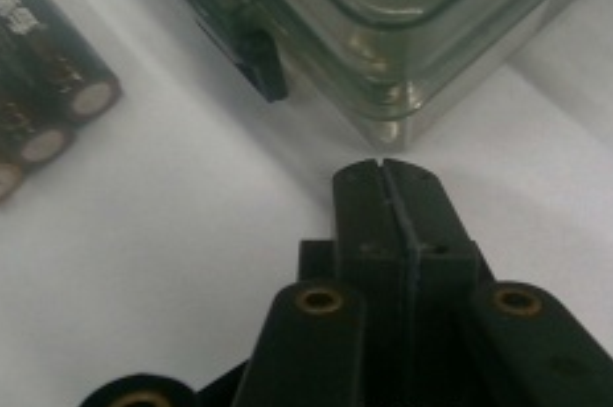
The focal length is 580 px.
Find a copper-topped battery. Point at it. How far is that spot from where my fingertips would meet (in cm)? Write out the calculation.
Where the fingertips would meet: at (372, 218), depth ~ 11.2 cm
Copper-topped battery: at (72, 75), depth ~ 11.9 cm
Forward = object depth - fingertip depth = 11.9 - 11.2 = 0.7 cm
Right of the fingertips ~ -6.2 cm
Down from the fingertips ~ -2.9 cm
Straight-line distance = sqrt(forward**2 + right**2 + down**2) = sqrt(0.7**2 + (-6.2)**2 + (-2.9)**2) = 6.9 cm
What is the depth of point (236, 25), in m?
0.096
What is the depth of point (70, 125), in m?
0.124
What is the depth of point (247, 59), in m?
0.102
